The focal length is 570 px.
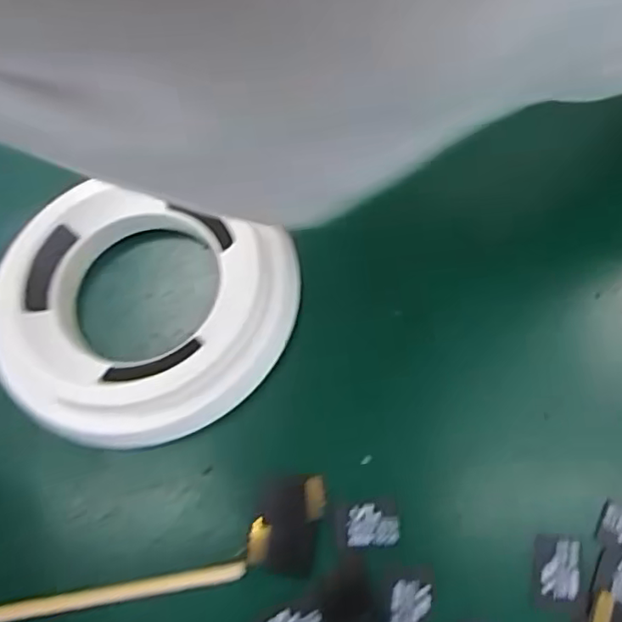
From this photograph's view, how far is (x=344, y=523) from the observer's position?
0.426ft

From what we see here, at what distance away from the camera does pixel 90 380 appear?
0.140 m

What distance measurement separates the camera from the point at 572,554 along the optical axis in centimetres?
11.9

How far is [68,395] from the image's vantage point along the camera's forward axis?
14.1cm

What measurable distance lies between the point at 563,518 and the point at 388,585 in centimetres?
4.1

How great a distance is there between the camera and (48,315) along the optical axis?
150mm

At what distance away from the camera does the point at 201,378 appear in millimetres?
137

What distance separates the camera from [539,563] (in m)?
0.121

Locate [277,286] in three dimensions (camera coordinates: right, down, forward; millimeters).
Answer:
(-7, -6, 145)

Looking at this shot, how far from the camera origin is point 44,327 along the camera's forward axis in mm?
148

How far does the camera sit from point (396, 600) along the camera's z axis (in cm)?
12.3

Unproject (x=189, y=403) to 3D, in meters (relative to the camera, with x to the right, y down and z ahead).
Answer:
(-0.026, 0.021, 0.137)

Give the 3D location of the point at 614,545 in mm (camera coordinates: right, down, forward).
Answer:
(66, 52, 118)
